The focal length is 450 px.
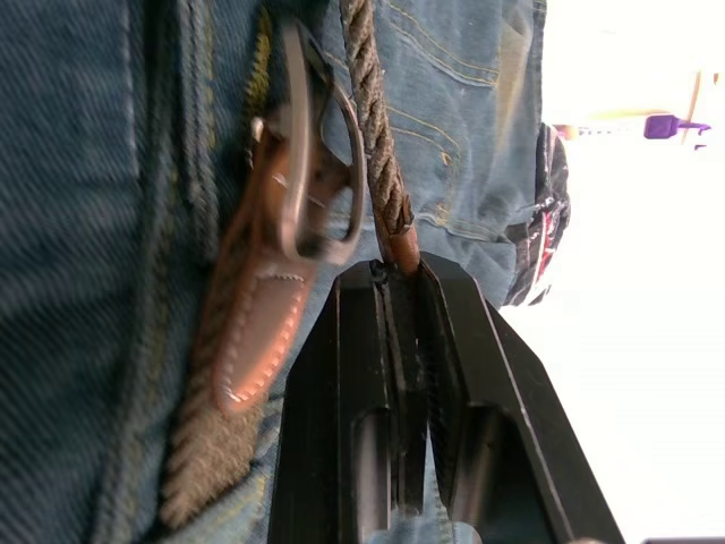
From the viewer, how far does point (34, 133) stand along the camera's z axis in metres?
0.072

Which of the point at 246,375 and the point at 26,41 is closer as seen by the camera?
the point at 26,41

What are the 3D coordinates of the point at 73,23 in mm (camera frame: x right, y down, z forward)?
(-48, -41, 74)

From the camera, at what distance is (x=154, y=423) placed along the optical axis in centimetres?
9.2

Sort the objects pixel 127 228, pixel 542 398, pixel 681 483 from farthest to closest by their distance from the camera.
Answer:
pixel 681 483, pixel 127 228, pixel 542 398

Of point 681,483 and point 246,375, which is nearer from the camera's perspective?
point 246,375

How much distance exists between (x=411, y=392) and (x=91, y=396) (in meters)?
0.061

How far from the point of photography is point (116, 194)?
0.273 feet

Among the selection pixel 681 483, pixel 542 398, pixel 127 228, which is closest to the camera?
pixel 542 398

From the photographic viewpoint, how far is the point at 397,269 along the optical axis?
3.25 inches

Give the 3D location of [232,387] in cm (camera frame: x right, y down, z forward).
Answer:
(-2.8, 2.6, 9.7)

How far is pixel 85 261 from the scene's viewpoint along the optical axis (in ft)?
0.263

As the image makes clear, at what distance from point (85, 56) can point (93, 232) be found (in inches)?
1.20

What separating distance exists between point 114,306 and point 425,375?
0.061 meters

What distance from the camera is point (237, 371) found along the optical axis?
97 mm

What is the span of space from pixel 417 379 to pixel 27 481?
0.225ft

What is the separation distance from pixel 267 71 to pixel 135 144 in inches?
1.44

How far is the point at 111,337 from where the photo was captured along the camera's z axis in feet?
0.278

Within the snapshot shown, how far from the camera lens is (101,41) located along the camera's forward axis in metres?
0.078

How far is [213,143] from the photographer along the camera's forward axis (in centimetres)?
9.5

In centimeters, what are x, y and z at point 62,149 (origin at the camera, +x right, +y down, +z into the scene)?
(-5.1, -2.0, 7.5)
